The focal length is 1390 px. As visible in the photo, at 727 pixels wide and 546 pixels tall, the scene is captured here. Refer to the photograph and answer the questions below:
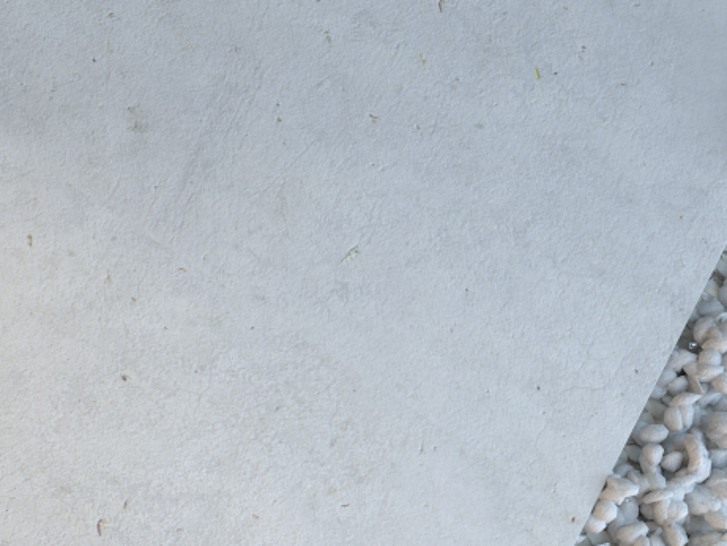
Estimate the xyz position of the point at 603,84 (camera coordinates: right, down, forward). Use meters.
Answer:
(0.35, -0.27, 2.10)

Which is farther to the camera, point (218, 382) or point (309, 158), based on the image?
point (309, 158)

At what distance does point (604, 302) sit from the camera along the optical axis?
6.49 feet

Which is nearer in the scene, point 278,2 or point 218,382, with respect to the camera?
point 218,382

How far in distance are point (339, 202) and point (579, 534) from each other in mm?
544

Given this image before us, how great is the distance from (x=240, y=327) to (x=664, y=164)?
2.28 ft

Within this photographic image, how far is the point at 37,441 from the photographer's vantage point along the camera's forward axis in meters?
1.68

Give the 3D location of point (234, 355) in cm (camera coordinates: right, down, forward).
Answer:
(-17, 11, 179)

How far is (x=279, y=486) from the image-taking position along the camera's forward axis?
1748mm

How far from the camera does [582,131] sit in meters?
2.07

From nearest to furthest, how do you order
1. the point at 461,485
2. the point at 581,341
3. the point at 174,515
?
the point at 174,515
the point at 461,485
the point at 581,341

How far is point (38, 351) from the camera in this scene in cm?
172

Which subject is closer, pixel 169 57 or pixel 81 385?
pixel 81 385

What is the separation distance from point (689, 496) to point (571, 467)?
18 centimetres

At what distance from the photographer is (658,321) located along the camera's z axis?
1990mm

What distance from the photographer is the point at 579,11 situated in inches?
84.2

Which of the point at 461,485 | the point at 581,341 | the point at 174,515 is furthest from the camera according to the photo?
the point at 581,341

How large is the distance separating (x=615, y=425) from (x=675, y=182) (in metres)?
0.39

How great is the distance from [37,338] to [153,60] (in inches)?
17.0

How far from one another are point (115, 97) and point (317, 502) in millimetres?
607

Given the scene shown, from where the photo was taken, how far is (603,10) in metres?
2.15

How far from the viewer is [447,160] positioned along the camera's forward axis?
78.1 inches

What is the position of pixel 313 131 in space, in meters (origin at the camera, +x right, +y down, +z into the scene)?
(-0.07, -0.19, 1.94)
